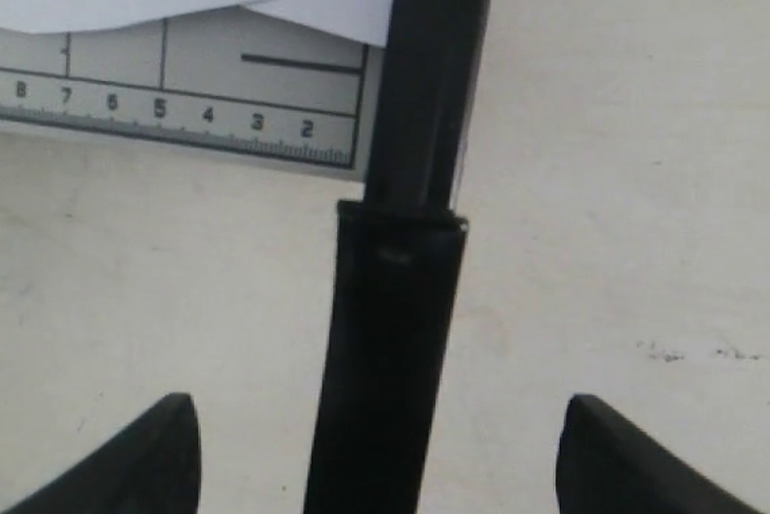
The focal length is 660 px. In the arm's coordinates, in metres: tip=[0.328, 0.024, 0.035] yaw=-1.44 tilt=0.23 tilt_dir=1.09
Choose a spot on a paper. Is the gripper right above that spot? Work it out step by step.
Paper: pixel (30, 0)
Where the gripper would land: (381, 444)
Offset right in the image ≈ -0.075 m
Offset up in the image ≈ 0.079 m
Image right, in the arm's axes = (cos(yaw), sin(yaw)) = (cos(-1.44), sin(-1.44)) = (0.130, -0.991)
Image up, in the arm's axes = (-sin(yaw), cos(yaw)) = (0.991, 0.130)
Move = offset right × image right + offset up × image up = -0.075 × (0.130, -0.991) + 0.079 × (0.991, 0.130) = (0.069, 0.085) m
New position = tip + move = (0.328, 0.024) + (0.069, 0.085) = (0.397, 0.109) m
Length of the move = √(0.069² + 0.085²) = 0.109 m
Lined up (within 0.02 m)? 0.109 ≥ 0.02, so no
